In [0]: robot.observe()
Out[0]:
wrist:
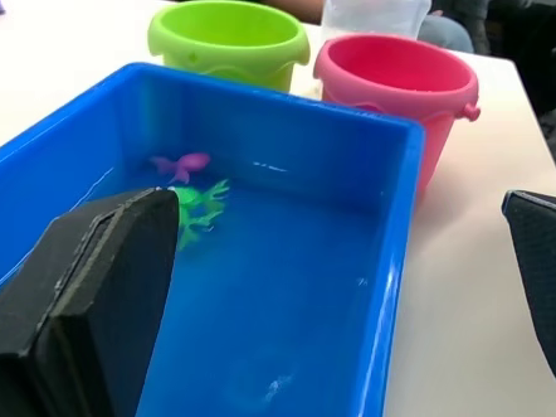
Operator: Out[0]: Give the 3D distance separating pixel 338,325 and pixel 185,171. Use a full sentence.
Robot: The actual distance between pixel 338,325 and pixel 185,171 is close to 15.3 centimetres.
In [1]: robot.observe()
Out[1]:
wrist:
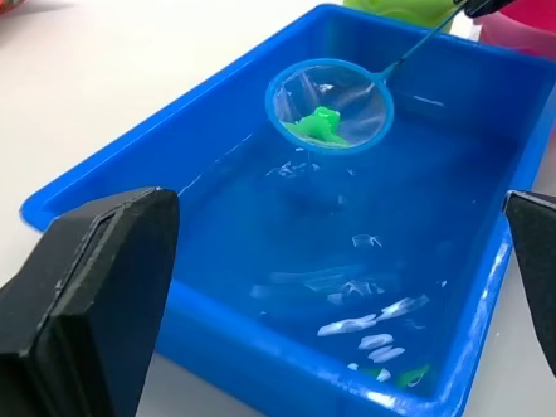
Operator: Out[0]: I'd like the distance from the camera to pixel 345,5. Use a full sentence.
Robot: The distance from the camera to pixel 345,5 comes out to 46.9 centimetres.
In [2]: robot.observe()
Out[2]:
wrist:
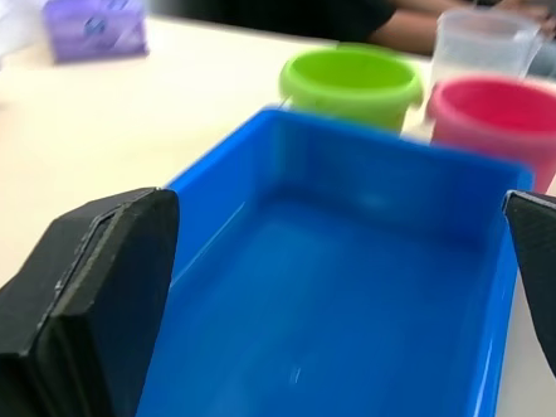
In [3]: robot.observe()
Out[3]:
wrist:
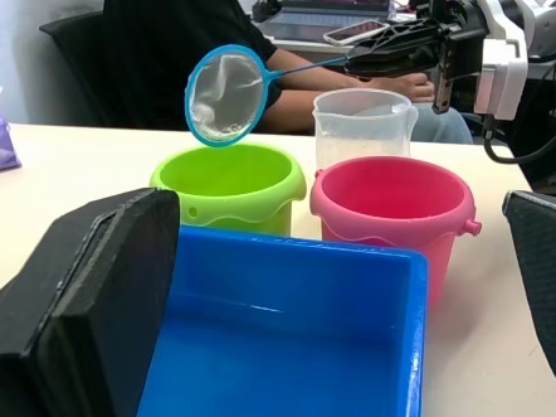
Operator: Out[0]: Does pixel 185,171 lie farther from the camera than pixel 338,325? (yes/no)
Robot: yes
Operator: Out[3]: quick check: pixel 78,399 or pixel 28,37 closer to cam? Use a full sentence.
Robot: From the camera's viewpoint, the closer of pixel 78,399 and pixel 28,37 is pixel 78,399.
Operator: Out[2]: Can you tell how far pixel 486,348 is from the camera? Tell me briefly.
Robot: Pixel 486,348 is at a depth of 19.7 centimetres.
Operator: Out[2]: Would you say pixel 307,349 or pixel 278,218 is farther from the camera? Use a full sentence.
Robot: Measured from the camera, the farther of pixel 307,349 and pixel 278,218 is pixel 278,218.
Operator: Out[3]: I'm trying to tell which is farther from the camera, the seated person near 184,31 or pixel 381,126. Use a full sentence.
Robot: Comparing the seated person near 184,31 with pixel 381,126, the object at greater depth is the seated person near 184,31.
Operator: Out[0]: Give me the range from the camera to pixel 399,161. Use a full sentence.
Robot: The distance from the camera to pixel 399,161 comes out to 28.4 centimetres.
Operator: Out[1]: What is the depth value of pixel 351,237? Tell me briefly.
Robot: Along the camera's viewing axis, pixel 351,237 is 29.0 centimetres out.
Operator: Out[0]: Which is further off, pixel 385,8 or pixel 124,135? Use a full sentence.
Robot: Between pixel 385,8 and pixel 124,135, the one lying at greater depth is pixel 385,8.
